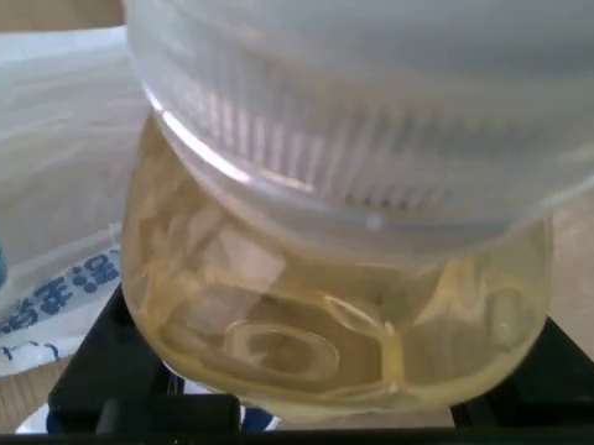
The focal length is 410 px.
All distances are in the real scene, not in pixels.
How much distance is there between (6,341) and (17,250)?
3.35 inches

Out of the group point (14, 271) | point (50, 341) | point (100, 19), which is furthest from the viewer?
point (100, 19)

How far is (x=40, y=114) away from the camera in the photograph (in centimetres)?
28.3

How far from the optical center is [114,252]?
29.7 cm

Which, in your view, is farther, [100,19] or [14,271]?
[100,19]

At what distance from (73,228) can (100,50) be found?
0.14 metres

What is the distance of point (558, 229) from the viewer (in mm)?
355

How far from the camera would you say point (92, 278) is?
0.28 m

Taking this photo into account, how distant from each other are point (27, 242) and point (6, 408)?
0.371 ft

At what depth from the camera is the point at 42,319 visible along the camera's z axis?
24.8cm

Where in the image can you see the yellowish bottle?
(340, 308)

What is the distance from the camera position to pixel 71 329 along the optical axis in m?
0.23

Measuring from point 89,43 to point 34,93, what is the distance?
0.07 metres

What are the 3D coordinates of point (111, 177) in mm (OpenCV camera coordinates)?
(-155, -38, 326)

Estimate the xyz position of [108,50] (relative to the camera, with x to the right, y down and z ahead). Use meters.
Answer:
(-0.114, -0.105, 0.235)

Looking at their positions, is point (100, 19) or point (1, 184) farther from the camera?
point (100, 19)

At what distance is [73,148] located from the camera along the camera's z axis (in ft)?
1.03

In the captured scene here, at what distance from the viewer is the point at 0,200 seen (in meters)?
0.28
